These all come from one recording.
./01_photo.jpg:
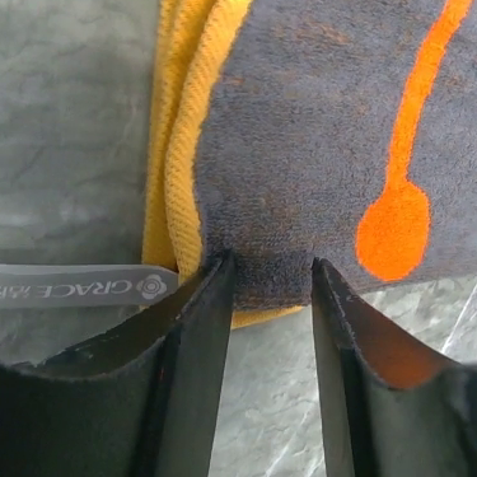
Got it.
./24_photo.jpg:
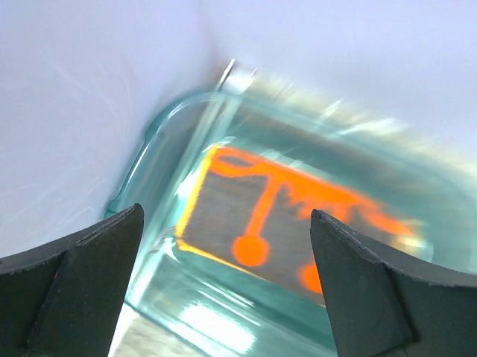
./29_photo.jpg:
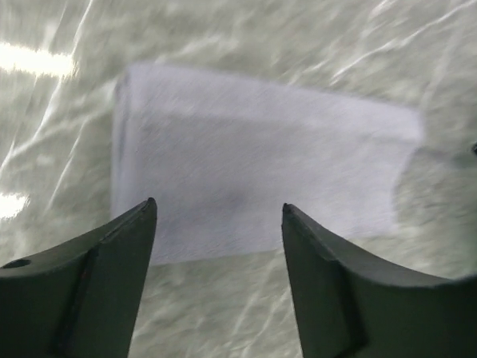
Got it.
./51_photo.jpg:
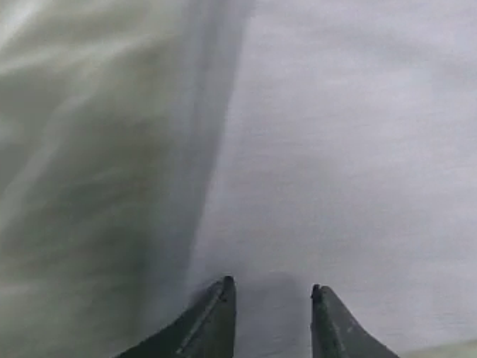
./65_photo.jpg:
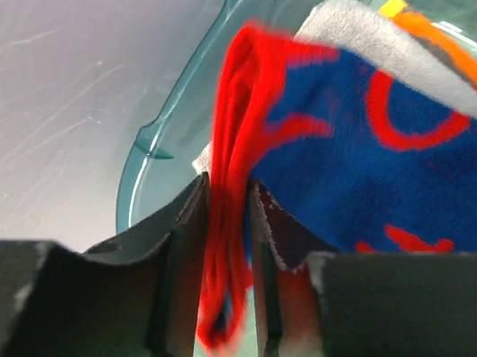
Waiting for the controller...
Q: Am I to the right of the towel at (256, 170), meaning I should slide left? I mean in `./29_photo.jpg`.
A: no
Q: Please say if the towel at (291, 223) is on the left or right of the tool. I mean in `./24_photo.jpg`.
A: right
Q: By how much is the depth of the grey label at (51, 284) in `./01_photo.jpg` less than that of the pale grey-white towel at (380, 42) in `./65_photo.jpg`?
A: 4.0 cm
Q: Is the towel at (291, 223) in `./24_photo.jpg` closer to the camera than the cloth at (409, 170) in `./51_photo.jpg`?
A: no
